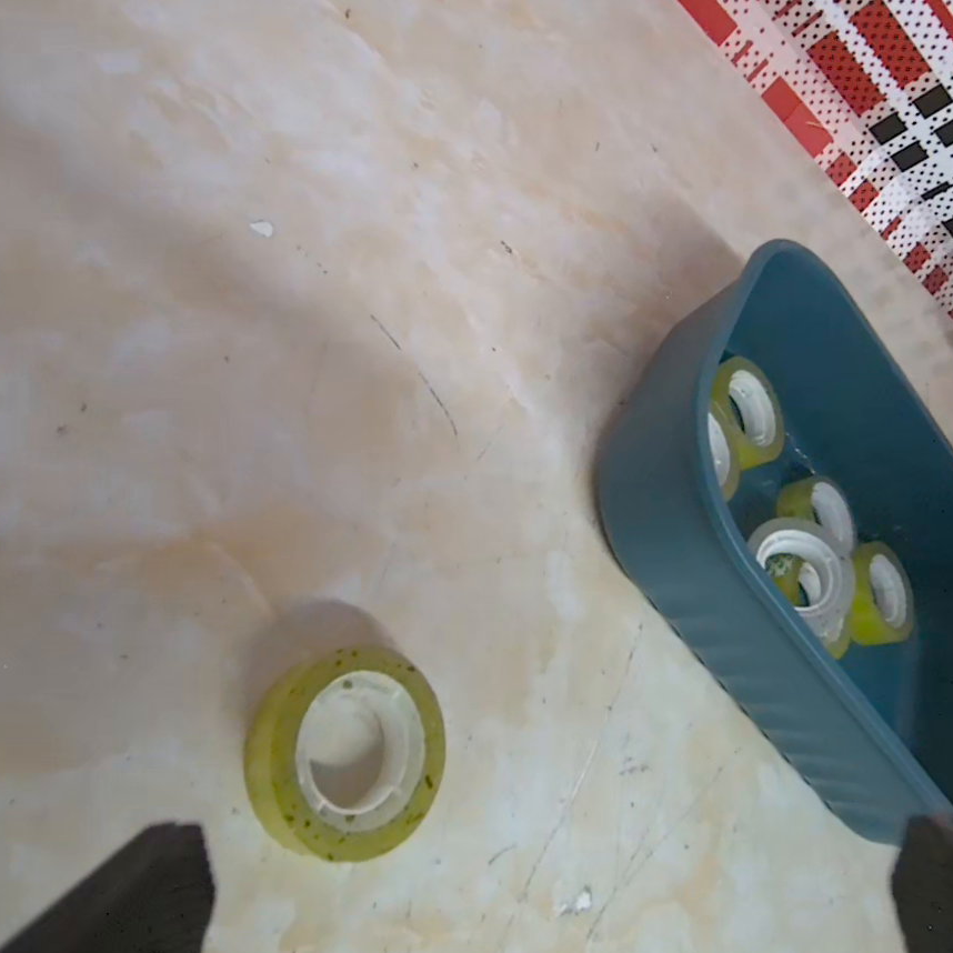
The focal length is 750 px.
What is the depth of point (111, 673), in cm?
17.3
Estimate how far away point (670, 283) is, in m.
0.37
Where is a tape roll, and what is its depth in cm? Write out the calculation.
Position in the image: (342, 756)
Edges: (246, 758), (444, 750)
Span in the image = √((444 - 246)² + (758 - 750)²) = 198 px
Physical span ≈ 5.0 cm
Depth = focal length · physical span / span in the image = 750 · 5.0 / 198 = 18.9 cm
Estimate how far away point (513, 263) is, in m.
0.30
